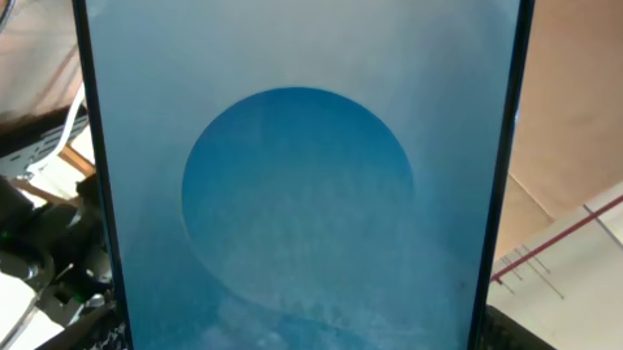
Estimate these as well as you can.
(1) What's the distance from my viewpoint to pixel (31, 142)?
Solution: Approx. 504 millimeters
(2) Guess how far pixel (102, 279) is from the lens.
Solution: Approx. 437 millimeters
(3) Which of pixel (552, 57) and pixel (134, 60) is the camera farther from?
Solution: Pixel (552, 57)
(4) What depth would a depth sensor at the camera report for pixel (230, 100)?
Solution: Approx. 71 millimeters
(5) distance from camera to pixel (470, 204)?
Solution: Approx. 77 millimeters
